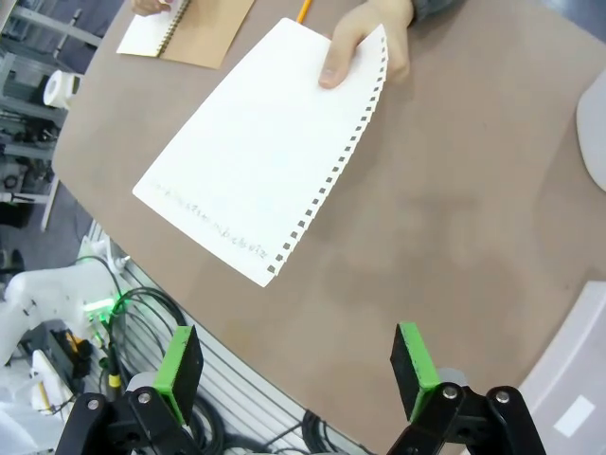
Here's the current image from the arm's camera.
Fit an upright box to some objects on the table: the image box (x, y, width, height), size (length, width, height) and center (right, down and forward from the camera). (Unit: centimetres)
1. spiral notebook: [133, 19, 254, 267], [19.6, 13.0, 18.9], [0.1, -7.9, 29.8] cm

